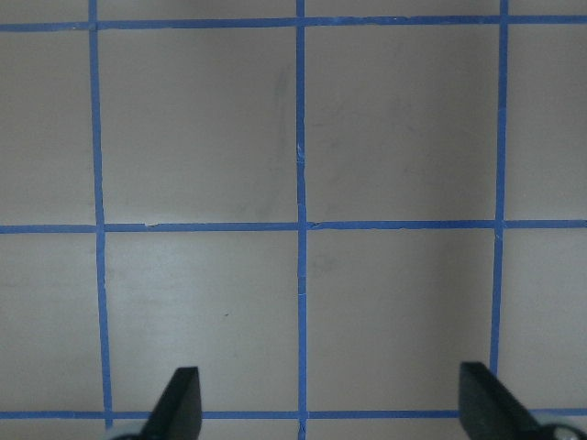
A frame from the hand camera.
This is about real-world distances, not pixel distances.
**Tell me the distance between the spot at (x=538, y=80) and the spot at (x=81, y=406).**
Roughly 27.3 inches.

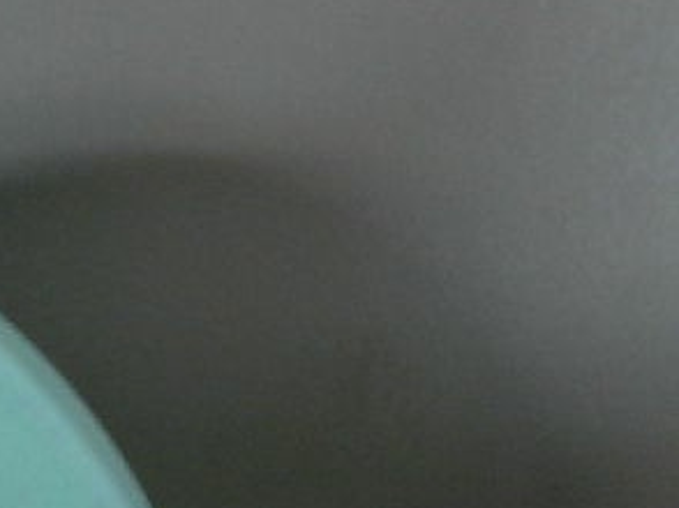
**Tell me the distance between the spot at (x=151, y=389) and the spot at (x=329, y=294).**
Roughly 1.2 inches.

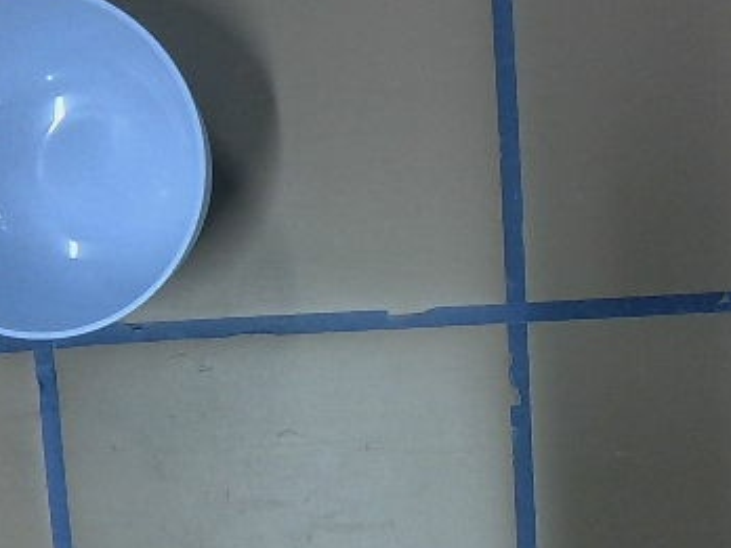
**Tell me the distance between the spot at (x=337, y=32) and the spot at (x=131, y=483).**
Roughly 9.9 inches.

